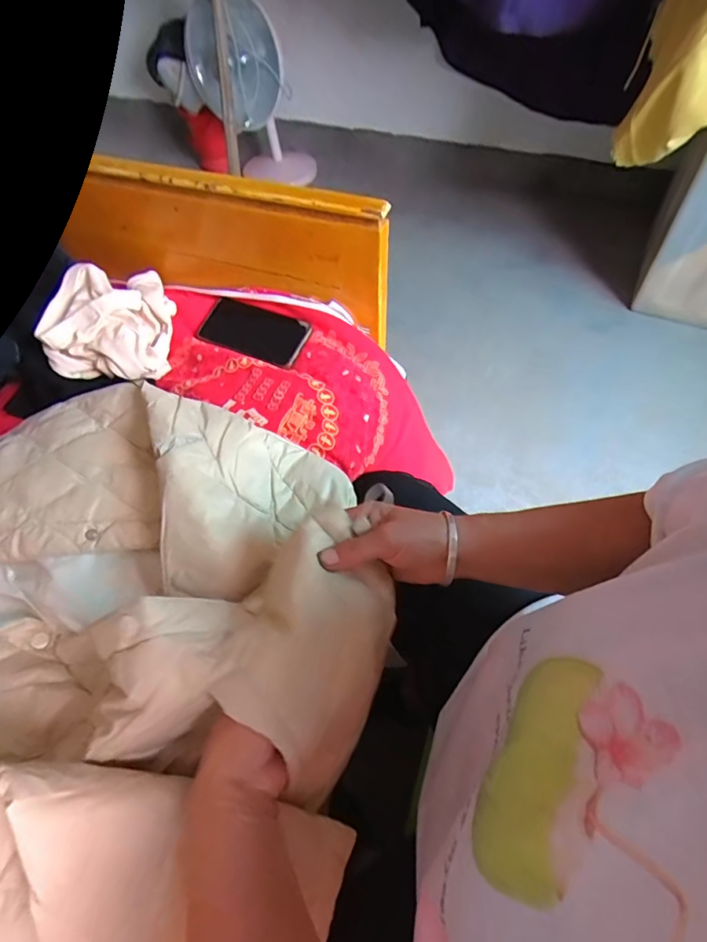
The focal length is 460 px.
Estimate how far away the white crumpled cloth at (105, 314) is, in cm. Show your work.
Endpoints: (33, 331), (172, 330)
Real size ≈ 19.5 cm
Size in the image = √((172 - 33)² + (331 - 330)²) = 139 px
Distance = focal length · real size / size in the image = 460 · 19.5 / 139 = 64.5 cm
